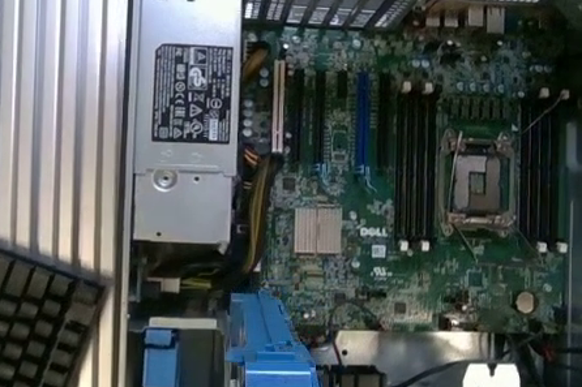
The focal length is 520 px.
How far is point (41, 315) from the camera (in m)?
0.449
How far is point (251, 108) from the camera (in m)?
0.478
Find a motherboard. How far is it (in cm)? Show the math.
Position in the image: (415, 218)
Endpoints: (401, 32), (406, 328)
Size in pixels = √((406 - 401)² + (328 - 32)²) = 296 px
True size ≈ 28.3 cm
Distance from the camera = focal length × true size / size in pixels = 520 × 28.3 / 296 = 49.7 cm
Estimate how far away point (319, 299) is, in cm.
47.9
